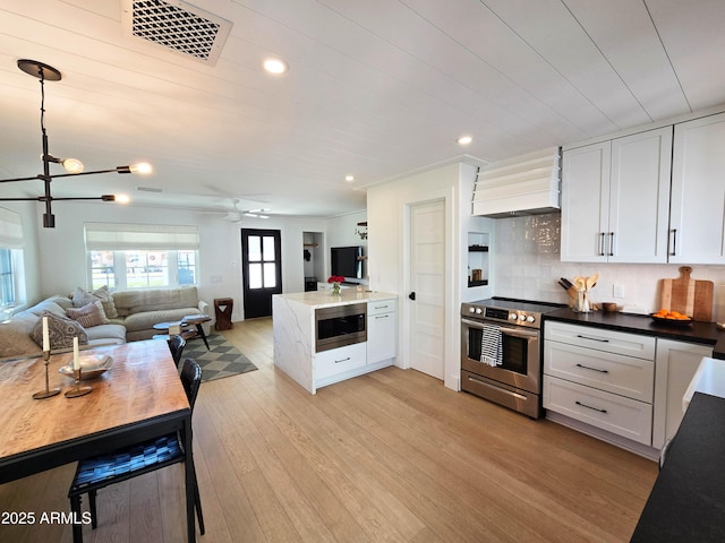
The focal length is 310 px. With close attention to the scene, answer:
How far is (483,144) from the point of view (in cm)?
269

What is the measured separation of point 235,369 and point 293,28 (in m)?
3.74

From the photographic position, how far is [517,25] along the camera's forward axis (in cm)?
130

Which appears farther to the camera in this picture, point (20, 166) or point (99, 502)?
point (20, 166)

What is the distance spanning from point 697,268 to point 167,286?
736 cm

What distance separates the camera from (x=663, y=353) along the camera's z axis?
208 centimetres

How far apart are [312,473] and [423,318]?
2.08m

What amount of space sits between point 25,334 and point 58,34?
276cm

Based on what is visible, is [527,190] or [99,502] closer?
[99,502]

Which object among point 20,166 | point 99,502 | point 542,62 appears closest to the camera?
point 542,62

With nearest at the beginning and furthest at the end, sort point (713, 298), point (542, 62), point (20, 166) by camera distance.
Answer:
point (542, 62), point (713, 298), point (20, 166)

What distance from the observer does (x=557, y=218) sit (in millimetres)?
3098

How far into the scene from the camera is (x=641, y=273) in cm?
261

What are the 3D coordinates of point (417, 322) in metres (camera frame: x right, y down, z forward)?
(0.67, 0.62, 3.75)

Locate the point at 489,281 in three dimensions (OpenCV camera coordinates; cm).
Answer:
(146, 11, 356)

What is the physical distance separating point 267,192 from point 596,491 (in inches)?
185

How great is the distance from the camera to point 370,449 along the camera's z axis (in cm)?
232

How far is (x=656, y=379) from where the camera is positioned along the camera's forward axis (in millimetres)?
2109

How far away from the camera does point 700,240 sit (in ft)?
7.09

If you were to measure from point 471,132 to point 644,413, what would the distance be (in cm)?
238

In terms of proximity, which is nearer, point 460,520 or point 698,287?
point 460,520

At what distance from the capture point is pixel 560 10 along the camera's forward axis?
48.8 inches

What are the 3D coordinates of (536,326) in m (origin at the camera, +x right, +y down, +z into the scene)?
(1.49, 0.47, 2.66)
